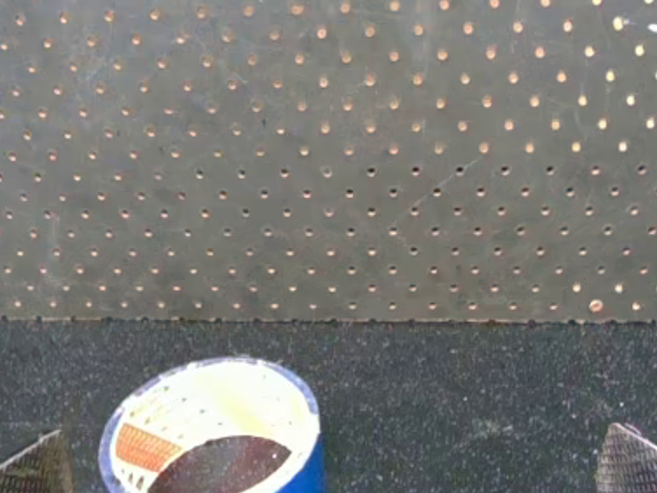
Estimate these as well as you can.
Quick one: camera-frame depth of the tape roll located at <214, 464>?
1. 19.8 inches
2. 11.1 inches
2
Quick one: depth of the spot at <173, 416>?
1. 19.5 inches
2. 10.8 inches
2
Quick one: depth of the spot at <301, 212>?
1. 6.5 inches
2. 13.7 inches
2
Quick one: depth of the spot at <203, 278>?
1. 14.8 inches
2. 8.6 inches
1
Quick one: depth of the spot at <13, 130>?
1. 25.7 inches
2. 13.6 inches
2
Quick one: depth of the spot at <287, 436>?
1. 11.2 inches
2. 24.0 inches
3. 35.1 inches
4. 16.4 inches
1
